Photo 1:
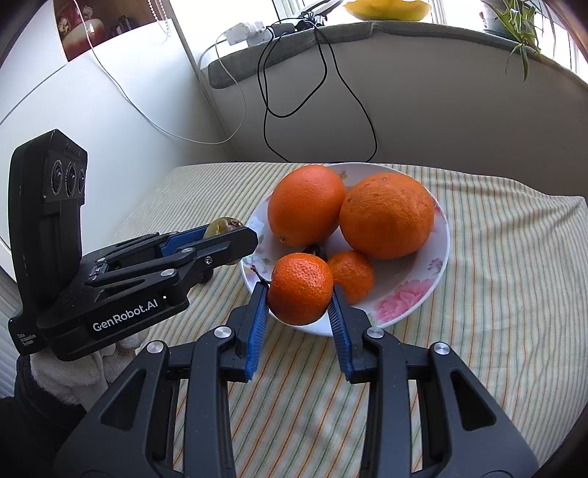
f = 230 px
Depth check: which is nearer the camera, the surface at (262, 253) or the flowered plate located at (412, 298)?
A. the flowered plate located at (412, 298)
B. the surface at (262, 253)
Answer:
A.
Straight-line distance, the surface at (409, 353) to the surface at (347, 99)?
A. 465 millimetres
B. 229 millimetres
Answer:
A.
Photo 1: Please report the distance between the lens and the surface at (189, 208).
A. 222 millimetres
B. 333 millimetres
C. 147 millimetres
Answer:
B.
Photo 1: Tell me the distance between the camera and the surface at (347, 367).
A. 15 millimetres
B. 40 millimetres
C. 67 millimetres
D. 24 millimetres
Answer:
C.
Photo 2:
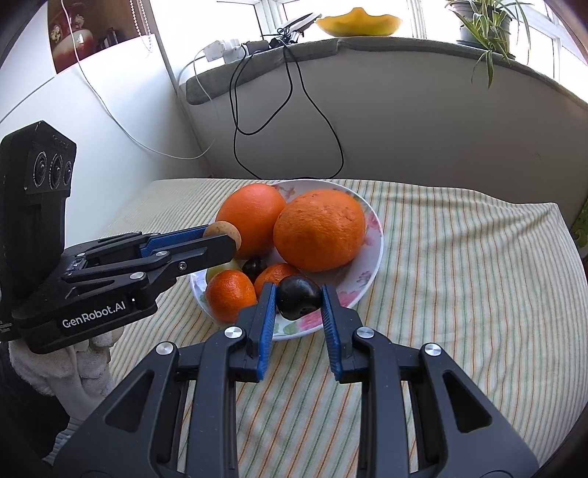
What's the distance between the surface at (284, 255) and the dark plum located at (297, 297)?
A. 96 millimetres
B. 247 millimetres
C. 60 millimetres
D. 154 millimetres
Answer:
C.
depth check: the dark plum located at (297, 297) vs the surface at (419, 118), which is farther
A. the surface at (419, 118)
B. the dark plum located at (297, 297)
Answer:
A.
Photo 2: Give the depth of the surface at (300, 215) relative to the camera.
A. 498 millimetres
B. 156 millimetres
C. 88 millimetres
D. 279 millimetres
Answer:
B.
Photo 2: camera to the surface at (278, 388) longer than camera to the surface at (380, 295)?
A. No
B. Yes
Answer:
A.
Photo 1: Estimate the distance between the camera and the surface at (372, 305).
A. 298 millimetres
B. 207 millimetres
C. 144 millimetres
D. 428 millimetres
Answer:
C.
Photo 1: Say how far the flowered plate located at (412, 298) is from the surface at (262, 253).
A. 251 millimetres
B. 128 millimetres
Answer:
B.
